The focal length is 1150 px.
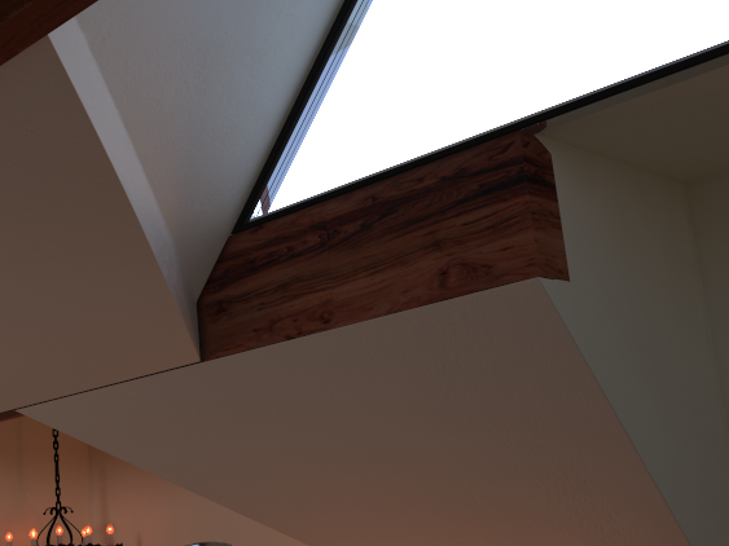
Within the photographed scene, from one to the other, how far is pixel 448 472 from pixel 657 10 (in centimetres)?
131

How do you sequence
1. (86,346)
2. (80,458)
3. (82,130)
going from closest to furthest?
(82,130), (86,346), (80,458)

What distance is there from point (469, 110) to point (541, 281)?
52 centimetres

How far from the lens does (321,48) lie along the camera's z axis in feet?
10.6

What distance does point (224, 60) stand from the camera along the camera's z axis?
3.01 metres

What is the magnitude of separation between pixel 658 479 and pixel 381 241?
2.97 ft

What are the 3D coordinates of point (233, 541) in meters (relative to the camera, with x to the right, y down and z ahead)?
(-0.60, 1.24, 5.21)

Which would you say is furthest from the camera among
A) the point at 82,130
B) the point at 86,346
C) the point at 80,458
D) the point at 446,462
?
the point at 80,458

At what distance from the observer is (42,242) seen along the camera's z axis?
309cm

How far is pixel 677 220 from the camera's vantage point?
3239 millimetres

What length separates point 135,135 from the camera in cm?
291

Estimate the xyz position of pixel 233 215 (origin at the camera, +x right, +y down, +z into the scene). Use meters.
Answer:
(-0.38, -0.17, 3.37)

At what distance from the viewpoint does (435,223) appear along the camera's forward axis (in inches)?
113

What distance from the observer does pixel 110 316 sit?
3341 mm

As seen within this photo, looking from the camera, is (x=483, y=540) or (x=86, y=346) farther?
(x=86, y=346)

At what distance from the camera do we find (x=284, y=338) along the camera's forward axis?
319 cm

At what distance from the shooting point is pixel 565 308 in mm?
2691

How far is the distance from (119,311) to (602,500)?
56.8 inches

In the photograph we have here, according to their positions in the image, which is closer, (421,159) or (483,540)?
(421,159)

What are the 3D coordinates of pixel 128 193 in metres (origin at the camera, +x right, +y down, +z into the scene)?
(-0.58, -0.20, 2.83)

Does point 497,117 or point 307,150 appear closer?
point 497,117

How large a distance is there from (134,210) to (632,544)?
1.52m

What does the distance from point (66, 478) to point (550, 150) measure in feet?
12.9
